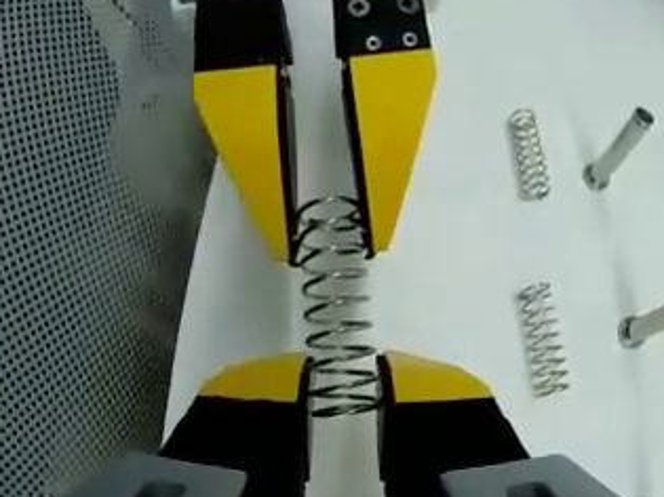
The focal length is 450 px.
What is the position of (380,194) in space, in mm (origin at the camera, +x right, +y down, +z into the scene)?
(11, -12, 103)

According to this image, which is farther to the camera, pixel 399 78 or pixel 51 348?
pixel 51 348

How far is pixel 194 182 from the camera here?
0.260m

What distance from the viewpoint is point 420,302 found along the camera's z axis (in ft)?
0.651

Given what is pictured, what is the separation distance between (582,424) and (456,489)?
0.508 feet

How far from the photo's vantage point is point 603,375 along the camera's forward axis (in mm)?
180

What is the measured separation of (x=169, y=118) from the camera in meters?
0.237

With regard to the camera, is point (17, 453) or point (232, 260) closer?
point (17, 453)

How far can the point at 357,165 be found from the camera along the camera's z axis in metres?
0.104

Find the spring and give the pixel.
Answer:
[338, 295]

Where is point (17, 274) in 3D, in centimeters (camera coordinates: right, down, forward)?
(-12.8, 1.7, 15.2)

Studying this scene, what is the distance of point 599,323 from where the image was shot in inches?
7.48

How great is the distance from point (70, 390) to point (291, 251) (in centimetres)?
14.0

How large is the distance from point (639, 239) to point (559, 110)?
0.094 m

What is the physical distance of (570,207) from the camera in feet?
0.705

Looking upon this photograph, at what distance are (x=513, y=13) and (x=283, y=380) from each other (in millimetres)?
305

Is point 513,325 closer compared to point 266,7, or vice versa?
point 266,7

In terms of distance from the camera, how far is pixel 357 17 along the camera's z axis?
0.098 metres
